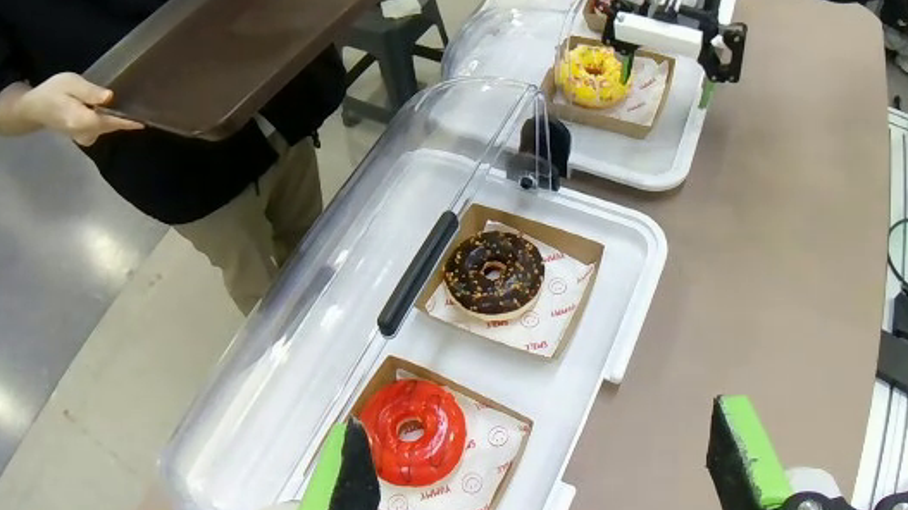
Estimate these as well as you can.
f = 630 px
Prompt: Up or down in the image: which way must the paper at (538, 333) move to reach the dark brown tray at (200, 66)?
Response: up

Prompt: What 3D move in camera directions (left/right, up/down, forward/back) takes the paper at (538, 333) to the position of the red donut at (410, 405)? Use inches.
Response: left: 4.4, down: 2.1, back: 2.2

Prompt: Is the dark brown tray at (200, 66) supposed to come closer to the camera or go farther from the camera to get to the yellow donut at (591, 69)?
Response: farther

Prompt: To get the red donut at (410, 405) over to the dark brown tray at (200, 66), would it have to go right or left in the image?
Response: left

